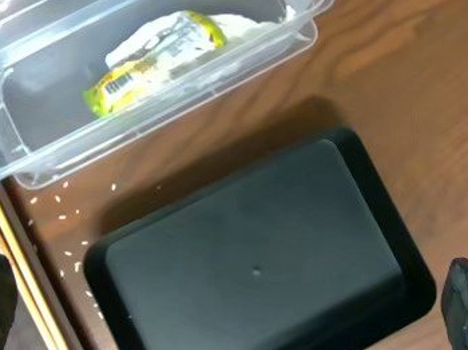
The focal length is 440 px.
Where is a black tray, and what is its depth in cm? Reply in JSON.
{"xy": [268, 274], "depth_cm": 40.7}
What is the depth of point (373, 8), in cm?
44.7
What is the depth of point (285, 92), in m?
0.432
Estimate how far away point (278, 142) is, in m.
0.426
